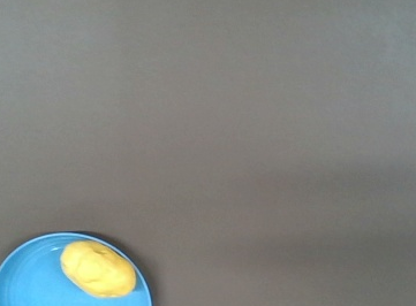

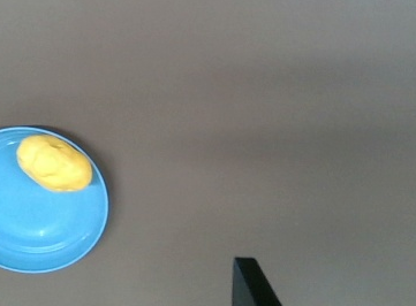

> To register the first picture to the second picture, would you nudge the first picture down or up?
up
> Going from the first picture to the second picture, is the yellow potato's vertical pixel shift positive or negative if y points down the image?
negative
